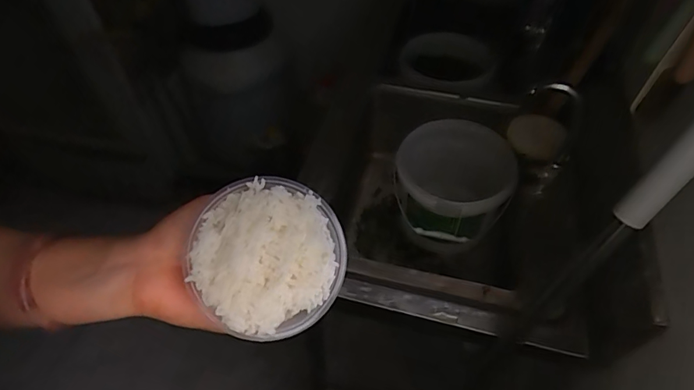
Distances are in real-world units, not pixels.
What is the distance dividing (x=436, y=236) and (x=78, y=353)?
1.191 meters

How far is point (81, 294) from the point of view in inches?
12.14

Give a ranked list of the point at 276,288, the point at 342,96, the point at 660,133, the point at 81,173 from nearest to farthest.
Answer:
the point at 276,288 < the point at 660,133 < the point at 342,96 < the point at 81,173

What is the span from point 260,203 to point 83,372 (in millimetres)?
1388

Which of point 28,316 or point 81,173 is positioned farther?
point 81,173

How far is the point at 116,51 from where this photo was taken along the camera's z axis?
135.3 cm

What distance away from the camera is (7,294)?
0.314 metres

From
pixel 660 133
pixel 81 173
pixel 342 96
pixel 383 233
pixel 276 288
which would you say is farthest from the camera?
pixel 81 173

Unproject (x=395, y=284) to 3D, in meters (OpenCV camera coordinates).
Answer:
(0.069, 0.129, 0.646)

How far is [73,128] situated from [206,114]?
1.808 ft

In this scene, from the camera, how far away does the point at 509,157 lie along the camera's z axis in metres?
0.898

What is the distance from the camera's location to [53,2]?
1.250 metres

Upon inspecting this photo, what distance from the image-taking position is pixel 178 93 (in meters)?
1.444

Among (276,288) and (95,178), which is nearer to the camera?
(276,288)

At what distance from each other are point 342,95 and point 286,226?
1.146 m

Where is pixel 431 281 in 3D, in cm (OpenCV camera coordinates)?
(12.3, 12.7, 65.5)

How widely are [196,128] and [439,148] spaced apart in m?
0.916

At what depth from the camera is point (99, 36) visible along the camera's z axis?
1.322 m

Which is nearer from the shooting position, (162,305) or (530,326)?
(162,305)

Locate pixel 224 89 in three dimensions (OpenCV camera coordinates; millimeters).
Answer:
(-413, -354, 1505)

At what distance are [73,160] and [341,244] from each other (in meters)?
1.776

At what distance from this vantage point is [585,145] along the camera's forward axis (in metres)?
0.686

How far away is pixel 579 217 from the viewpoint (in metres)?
0.693
